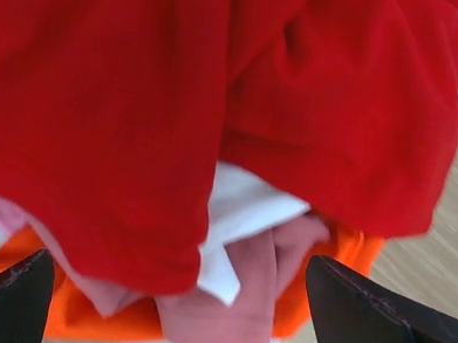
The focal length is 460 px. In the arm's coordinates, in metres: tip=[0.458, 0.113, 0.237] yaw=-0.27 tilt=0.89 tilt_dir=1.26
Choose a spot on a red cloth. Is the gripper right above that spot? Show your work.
Red cloth: at (72, 70)
Spot straight below the gripper: (180, 251)
Gap right in the image ≈ -0.041 m
Gap up in the image ≈ 0.071 m
Image right, in the arm's axes = (cos(yaw), sin(yaw)) = (cos(-0.27), sin(-0.27)) = (0.964, -0.267)
Image up, in the arm's axes = (-sin(yaw), cos(yaw)) = (0.267, 0.964)
Move = gap right × image right + gap up × image up = -0.041 × (0.964, -0.267) + 0.071 × (0.267, 0.964) = (-0.021, 0.079) m
Goal = tip + move = (0.458, 0.113) + (-0.021, 0.079) = (0.437, 0.192) m
Distance to move = √((-0.021)² + 0.079²) = 0.082 m
Lined up (within 0.02 m)? 0.082 ≥ 0.02, so no
